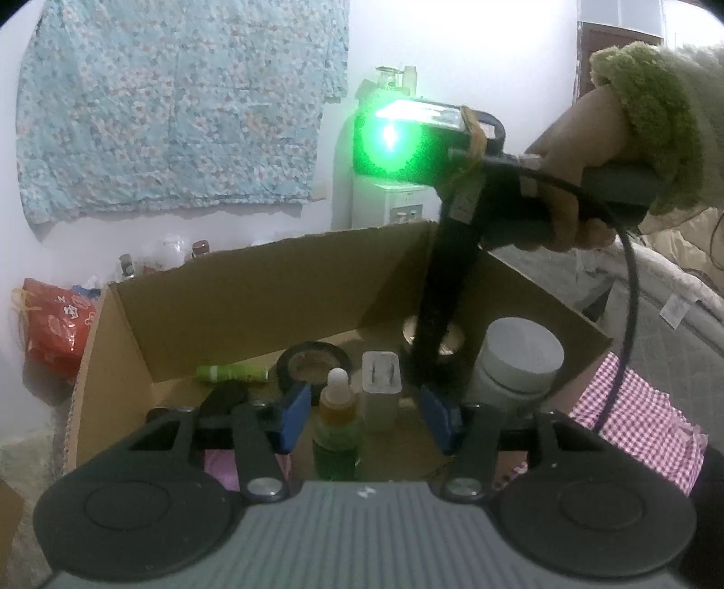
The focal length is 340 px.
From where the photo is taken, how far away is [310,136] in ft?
4.366

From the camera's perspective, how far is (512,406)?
197mm

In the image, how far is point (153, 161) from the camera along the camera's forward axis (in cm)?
102.1

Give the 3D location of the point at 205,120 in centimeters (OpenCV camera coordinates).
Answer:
(-61.7, -71.2, 106.1)

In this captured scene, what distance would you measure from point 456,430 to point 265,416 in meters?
0.058

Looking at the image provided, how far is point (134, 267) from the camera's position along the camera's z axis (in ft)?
3.723

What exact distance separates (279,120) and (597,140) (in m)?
1.370

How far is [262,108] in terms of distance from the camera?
116.0 cm

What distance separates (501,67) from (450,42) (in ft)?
1.433

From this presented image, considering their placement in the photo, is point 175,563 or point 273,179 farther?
point 273,179

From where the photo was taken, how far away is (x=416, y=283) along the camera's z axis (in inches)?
15.33

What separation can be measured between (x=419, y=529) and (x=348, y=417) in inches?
5.27

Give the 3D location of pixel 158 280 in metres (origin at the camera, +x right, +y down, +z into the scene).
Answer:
(-0.169, -0.020, 0.239)

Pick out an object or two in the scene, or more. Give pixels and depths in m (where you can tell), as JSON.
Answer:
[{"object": "open cardboard box", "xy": [254, 290], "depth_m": 0.292}, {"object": "green sleeve", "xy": [643, 118]}, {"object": "white charger", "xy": [380, 390], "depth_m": 0.243}, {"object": "dropper bottle", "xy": [337, 408], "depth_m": 0.174}]

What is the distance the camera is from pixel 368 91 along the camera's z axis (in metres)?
1.335

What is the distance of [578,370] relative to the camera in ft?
0.711

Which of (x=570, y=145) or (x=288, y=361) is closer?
(x=570, y=145)
